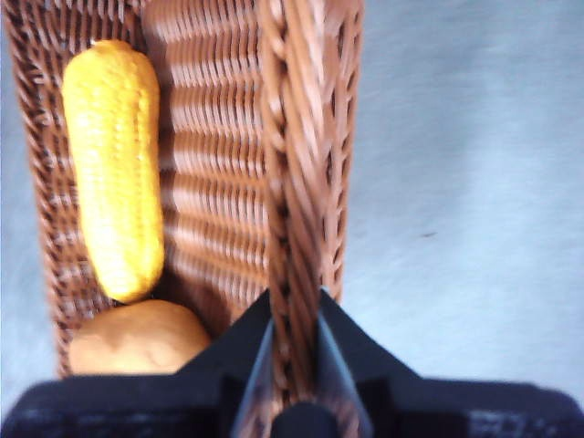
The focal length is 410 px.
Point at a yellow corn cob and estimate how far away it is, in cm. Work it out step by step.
Pixel: (110, 86)
Opposite edges: (104, 40), (136, 299)
Span in pixels = sqrt((136 - 104)^2 + (299 - 40)^2) = 261 px
True span: about 13.3 cm
Distance = focal length * true span / span in pixels = 410 * 13.3 / 261 = 20.9 cm
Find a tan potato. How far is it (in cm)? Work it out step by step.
Pixel: (151, 337)
Opposite edges: (74, 336), (207, 336)
Span in pixels = 207 - 74 = 133 px
True span: about 6.5 cm
Distance = focal length * true span / span in pixels = 410 * 6.5 / 133 = 20.0 cm
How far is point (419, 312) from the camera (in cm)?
33.1
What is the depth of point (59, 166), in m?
0.234
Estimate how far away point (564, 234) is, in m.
0.308
